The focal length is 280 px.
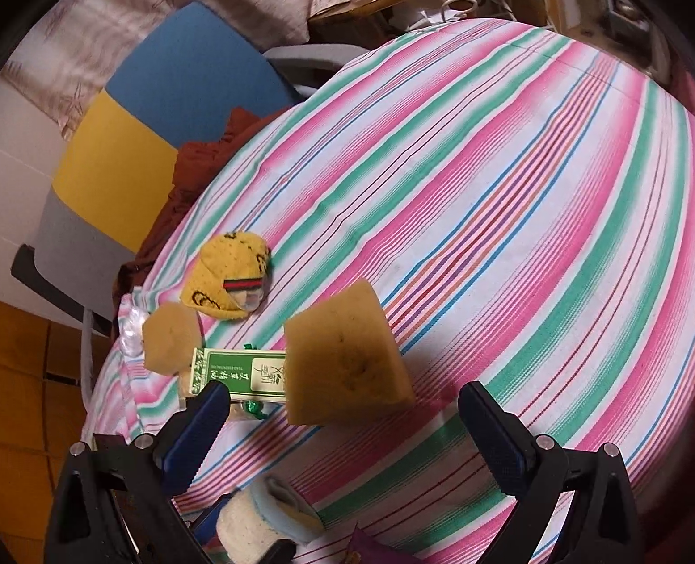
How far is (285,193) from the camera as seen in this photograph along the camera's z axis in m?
0.25

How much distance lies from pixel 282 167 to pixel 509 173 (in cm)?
21.2

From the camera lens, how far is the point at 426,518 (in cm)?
10.5

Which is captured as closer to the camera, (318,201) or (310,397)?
(310,397)

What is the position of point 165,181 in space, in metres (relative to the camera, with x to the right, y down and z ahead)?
(-0.555, -0.320, 0.672)

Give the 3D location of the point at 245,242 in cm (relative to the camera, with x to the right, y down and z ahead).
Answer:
(-7.5, -3.0, 19.3)

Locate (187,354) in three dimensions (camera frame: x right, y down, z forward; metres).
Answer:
(-0.143, 0.062, 0.210)

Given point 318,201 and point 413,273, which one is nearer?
point 413,273

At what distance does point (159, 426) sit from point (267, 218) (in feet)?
0.84

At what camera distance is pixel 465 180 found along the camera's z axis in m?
0.17

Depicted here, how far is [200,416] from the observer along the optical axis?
7.7cm

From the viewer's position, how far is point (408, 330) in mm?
154

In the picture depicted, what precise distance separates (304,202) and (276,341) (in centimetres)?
12.0

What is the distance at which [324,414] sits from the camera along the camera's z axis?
121mm

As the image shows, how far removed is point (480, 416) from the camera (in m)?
0.08

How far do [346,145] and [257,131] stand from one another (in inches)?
6.58

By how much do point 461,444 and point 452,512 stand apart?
0.137 ft

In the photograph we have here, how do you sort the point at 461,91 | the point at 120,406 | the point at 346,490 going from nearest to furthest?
the point at 346,490 → the point at 461,91 → the point at 120,406

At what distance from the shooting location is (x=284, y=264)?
21.8 centimetres

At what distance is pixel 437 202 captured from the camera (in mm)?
174

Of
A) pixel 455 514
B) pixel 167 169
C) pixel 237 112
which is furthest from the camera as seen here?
pixel 167 169

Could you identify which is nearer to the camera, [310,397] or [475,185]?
[310,397]

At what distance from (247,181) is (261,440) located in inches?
10.27
